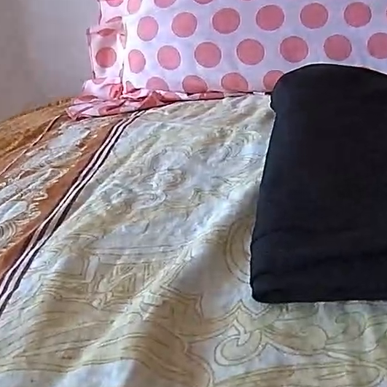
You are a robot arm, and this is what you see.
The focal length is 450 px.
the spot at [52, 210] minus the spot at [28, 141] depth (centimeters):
-16.5
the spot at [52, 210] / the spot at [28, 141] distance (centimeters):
19.7
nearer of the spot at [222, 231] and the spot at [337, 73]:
spot at [222, 231]
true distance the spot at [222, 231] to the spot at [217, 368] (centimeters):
8.6
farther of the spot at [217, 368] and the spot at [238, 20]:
spot at [238, 20]
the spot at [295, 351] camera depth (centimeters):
15.0
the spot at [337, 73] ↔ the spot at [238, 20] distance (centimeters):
17.8
